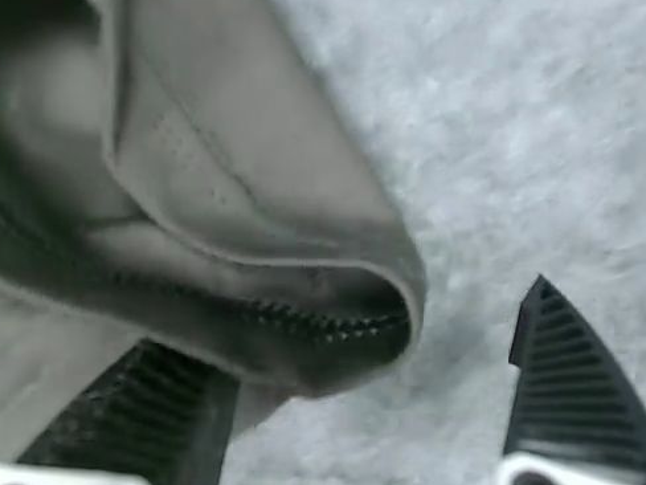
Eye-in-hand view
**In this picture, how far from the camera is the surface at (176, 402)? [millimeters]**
Roughly 97 mm.

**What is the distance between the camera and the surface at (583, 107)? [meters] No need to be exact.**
The surface at (583, 107) sits about 0.13 m away.

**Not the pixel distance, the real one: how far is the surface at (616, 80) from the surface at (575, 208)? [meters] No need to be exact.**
Close to 0.03 m.

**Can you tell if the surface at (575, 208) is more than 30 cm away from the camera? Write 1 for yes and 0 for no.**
0

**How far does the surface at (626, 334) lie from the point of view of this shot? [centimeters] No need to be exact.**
Its depth is about 15 cm.

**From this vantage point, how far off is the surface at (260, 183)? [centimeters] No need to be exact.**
Roughly 12 cm.

